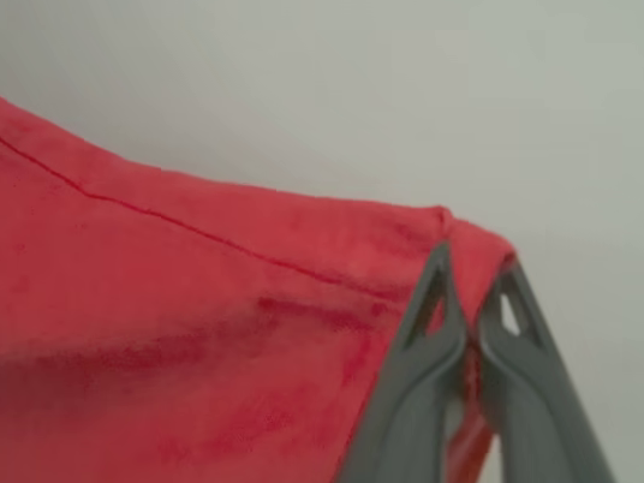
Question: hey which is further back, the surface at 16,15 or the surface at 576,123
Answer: That would be the surface at 16,15.

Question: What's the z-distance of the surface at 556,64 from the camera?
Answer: 11.4 inches.

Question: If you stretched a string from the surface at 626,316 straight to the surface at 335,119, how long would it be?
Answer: Approximately 7.3 inches.

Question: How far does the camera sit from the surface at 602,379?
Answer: About 12.2 inches.

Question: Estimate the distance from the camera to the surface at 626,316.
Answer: That's 11.4 inches.

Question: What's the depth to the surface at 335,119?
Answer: I'd say 11.7 inches.

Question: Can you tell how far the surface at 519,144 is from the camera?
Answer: 11.5 inches from the camera.

